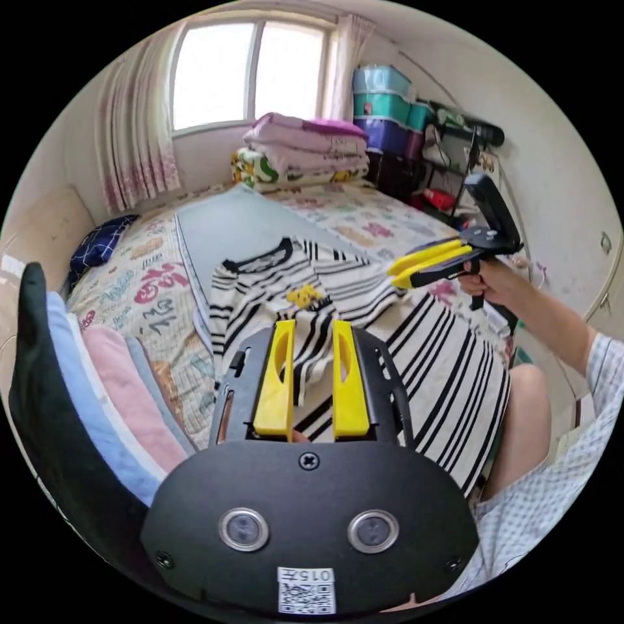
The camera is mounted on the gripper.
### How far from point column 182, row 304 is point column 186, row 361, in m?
0.167

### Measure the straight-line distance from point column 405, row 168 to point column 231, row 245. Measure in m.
1.998

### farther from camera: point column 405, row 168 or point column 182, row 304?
point column 405, row 168

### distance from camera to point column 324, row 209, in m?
0.820

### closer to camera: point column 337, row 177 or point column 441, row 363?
point column 441, row 363

